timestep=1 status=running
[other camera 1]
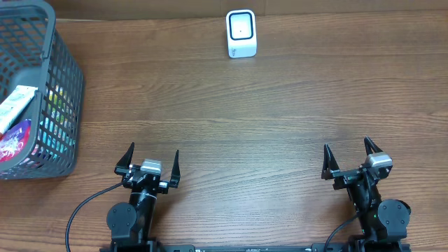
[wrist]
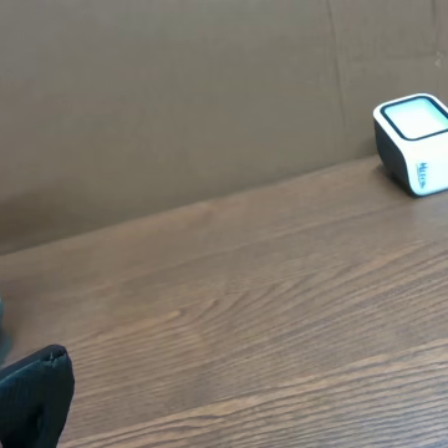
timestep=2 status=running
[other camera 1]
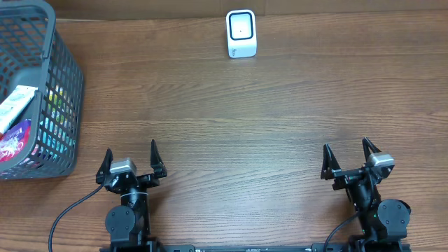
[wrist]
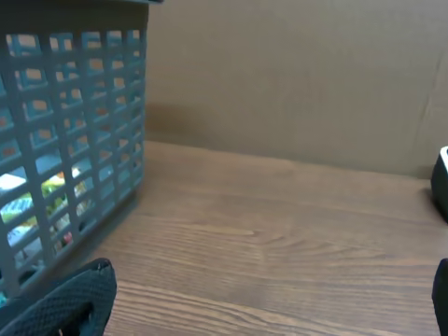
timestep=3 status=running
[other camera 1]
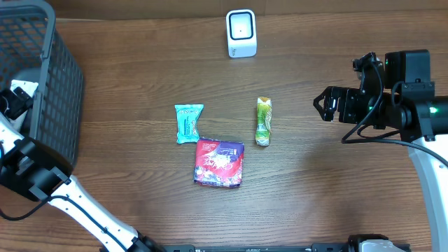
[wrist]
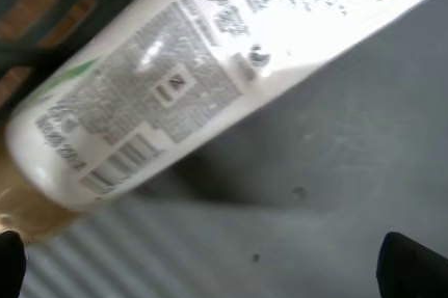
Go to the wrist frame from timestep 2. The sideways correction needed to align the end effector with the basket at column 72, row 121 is 17.8 centimeters left.
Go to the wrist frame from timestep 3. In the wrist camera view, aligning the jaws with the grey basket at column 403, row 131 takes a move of 9.0 centimeters right and 0.9 centimeters up.
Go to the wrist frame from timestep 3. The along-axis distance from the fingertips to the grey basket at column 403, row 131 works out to 6.0 centimeters.
